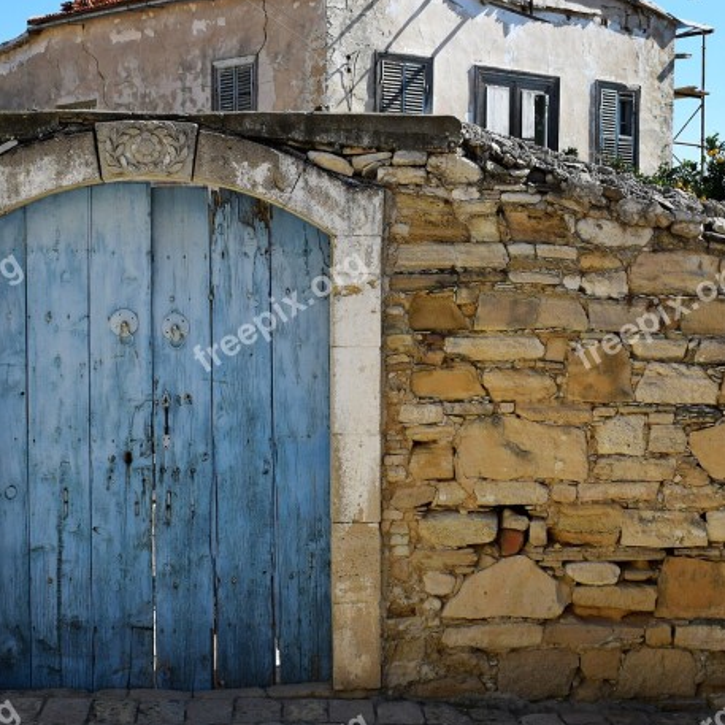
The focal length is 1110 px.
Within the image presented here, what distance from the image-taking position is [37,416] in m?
4.97

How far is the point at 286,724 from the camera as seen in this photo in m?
4.78

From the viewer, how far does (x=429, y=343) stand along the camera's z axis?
4965mm

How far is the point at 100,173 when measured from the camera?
4.82 meters

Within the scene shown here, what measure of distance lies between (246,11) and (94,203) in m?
7.15

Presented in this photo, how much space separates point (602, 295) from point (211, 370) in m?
1.80

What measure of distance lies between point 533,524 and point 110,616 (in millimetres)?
1982

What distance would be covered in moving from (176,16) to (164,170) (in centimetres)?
785

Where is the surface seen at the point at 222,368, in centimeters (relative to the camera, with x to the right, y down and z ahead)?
(-64, 3, 505)

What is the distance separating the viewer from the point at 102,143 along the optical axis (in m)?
4.79

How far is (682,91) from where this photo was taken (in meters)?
14.5

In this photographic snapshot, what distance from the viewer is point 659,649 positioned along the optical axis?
16.9 feet

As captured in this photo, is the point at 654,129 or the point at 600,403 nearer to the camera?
the point at 600,403

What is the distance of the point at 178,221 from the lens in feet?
16.5

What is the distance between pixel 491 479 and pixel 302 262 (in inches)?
51.3

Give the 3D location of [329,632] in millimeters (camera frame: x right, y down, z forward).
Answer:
(-154, 1246, 5101)

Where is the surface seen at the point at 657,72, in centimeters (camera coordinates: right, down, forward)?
(360, -355, 1368)

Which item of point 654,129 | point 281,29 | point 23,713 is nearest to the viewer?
point 23,713

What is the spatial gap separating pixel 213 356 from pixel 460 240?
1236 mm

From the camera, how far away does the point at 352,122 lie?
4.86 meters

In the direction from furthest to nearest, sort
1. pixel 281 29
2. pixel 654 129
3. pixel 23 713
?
pixel 654 129 > pixel 281 29 > pixel 23 713

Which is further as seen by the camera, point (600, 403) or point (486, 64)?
point (486, 64)

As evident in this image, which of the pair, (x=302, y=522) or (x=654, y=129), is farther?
(x=654, y=129)
